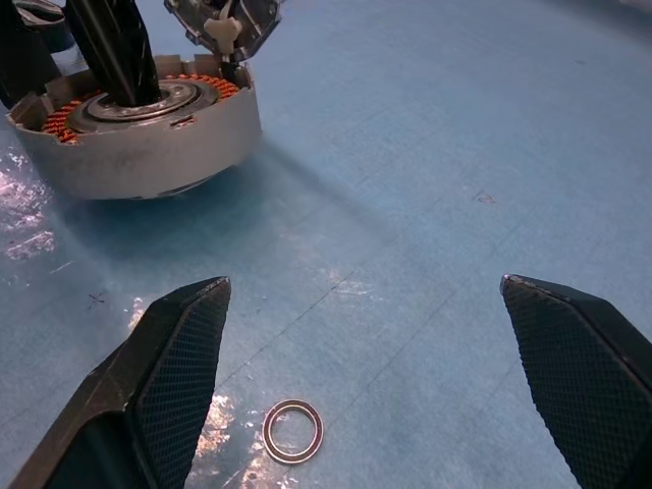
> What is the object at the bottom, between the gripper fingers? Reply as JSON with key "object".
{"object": "thin metallic ring"}
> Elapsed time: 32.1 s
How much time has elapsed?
32.1 s
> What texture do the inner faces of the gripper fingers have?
A fine grid-like texture
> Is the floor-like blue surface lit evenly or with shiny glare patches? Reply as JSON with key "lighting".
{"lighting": "shiny glare patches"}
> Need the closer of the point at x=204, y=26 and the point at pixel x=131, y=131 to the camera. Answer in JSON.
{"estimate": "point at pixel x=131, y=131"}
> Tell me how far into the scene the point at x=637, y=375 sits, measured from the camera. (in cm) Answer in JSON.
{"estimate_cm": 6.1}
